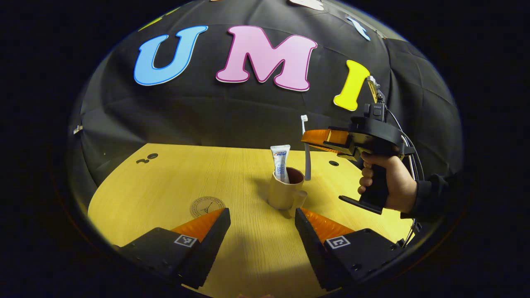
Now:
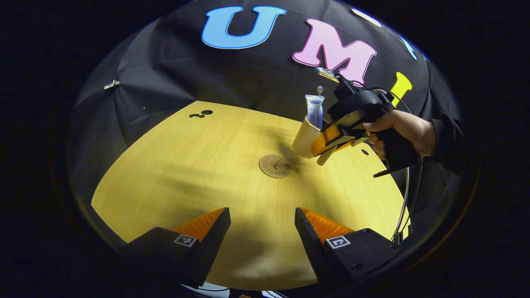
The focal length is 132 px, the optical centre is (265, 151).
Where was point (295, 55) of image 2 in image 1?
[219, 75]
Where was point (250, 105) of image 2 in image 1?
[195, 141]
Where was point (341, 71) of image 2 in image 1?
[277, 78]
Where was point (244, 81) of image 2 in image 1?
[180, 116]
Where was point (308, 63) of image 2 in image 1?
[235, 80]
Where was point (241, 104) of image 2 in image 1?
[184, 140]
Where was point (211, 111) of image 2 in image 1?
[156, 155]
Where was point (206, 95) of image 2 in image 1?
[154, 137]
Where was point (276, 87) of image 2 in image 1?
[212, 116]
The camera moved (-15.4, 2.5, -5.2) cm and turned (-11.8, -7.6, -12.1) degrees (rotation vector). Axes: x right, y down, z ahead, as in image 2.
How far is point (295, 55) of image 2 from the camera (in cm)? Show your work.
Match in image 1: (219, 75)
Lens distortion: too large to triangulate
Estimated depth ≈ 37.6 cm
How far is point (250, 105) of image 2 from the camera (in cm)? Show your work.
Match in image 1: (195, 141)
Lens distortion: too large to triangulate
Estimated depth ≈ 60.5 cm
